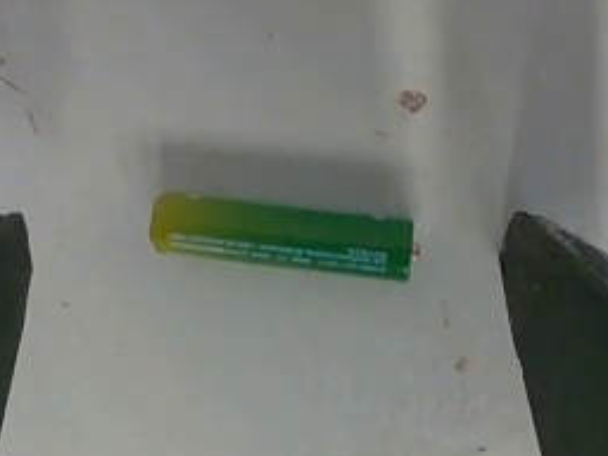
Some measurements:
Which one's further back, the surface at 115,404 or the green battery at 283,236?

The surface at 115,404.

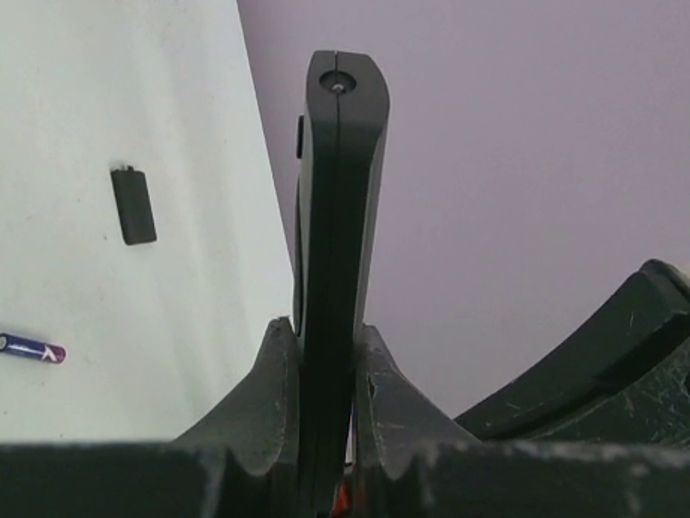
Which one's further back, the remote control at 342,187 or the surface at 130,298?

The surface at 130,298.

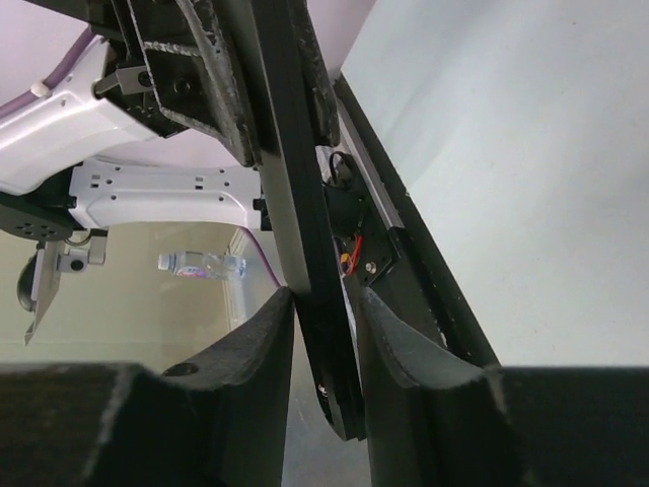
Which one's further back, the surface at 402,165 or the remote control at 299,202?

The surface at 402,165.

